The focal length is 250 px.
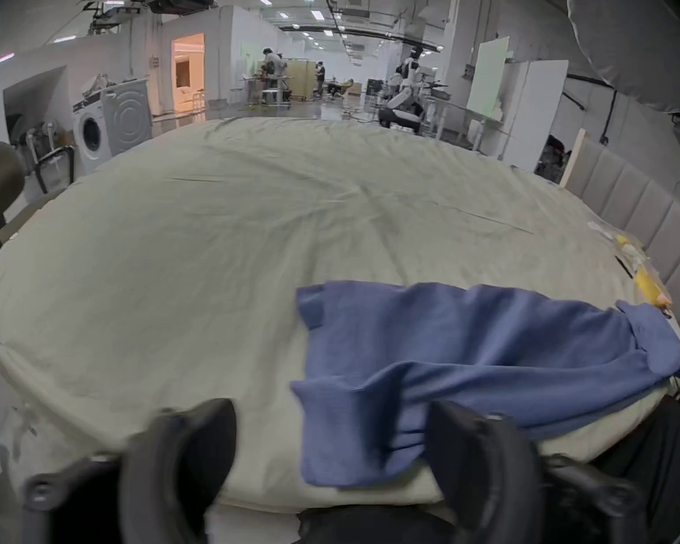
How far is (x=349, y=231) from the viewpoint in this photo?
0.932ft

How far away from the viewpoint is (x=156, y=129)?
355.8cm

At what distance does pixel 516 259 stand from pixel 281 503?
378mm

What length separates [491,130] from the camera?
3241 millimetres

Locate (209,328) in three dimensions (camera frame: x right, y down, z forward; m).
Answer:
(-0.100, 0.042, 0.173)

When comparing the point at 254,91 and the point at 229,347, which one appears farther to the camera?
the point at 254,91

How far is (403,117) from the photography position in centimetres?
345.2

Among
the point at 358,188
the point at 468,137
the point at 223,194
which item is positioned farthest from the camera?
the point at 468,137

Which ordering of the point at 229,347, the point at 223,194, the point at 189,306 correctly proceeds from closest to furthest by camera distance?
the point at 229,347 < the point at 189,306 < the point at 223,194

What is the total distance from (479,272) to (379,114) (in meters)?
4.281

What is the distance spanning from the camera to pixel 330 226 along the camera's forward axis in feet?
0.946

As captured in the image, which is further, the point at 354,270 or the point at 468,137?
the point at 468,137

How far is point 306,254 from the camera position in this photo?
0.248m

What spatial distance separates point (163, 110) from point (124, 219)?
7948mm

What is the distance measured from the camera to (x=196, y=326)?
0.566ft

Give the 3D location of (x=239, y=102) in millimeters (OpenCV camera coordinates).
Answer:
(-2530, -4443, 5254)

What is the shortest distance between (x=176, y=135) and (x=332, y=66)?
7266mm

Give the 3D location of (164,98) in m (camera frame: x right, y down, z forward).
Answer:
(-4.729, -4.882, 4.719)

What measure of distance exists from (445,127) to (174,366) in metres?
6.279

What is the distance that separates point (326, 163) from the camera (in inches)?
18.15

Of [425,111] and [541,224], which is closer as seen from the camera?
[541,224]

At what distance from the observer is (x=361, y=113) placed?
15.946 feet

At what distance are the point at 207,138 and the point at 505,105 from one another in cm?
419.3
